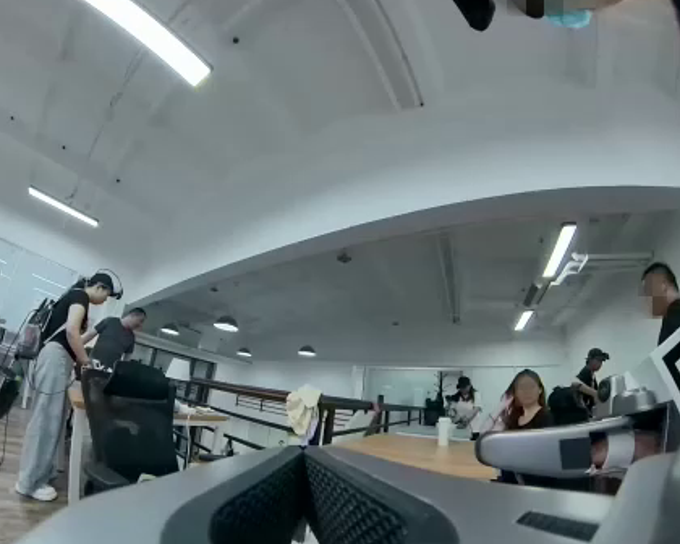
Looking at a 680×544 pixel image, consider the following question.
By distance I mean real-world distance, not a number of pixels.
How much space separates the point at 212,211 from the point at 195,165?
2.329 feet

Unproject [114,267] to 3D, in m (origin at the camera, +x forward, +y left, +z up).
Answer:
(3.617, 4.286, 0.295)

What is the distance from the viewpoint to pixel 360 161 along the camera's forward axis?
213.2 cm

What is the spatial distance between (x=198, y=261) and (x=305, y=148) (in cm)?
184.2

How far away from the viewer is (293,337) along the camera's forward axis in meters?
6.706

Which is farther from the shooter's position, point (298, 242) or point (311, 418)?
point (298, 242)

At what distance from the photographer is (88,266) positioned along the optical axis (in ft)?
10.514

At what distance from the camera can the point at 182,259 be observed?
3.080 m

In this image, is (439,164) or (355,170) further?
(355,170)

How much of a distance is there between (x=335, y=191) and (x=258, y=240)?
0.848m

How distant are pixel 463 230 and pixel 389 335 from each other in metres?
3.794

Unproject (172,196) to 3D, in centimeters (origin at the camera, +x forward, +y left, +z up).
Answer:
(348.9, 266.5, 135.2)

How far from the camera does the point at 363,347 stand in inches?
251.93

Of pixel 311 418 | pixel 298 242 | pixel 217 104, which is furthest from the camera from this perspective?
pixel 217 104

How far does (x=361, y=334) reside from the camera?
6.579m

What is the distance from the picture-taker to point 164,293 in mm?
3137

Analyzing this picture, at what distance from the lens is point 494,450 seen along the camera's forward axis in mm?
111

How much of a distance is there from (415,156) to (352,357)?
5.431m

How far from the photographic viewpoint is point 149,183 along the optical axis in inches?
127.01

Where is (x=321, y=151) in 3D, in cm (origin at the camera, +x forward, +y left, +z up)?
(250.9, 17.0, 126.3)

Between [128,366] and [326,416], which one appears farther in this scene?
[326,416]

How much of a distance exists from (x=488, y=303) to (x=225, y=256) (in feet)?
17.608

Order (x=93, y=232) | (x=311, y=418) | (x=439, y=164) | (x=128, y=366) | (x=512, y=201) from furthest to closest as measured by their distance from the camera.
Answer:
(x=93, y=232), (x=439, y=164), (x=512, y=201), (x=311, y=418), (x=128, y=366)
